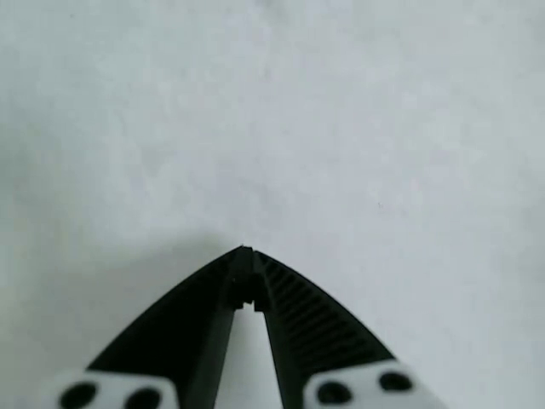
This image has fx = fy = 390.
1. Estimate the distance from the camera to the spot at pixel (452,83). Answer in mm.
167
2. Checking: how far is the spot at pixel (401,316) from my camera right now in mm?
160
3. What's the distance to the spot at pixel (20,385) from the camera position in mm?
151
4. How far off is the spot at pixel (182,40) from whoever took this picture in mm?
159
5. Give me the depth of the spot at pixel (120,299). Answer in mm.
154
6. At what distance from the camera does the spot at pixel (96,272) appear in mm?
154
7. If I'm looking through this camera, how far away is the spot at pixel (453,106) in mm?
167
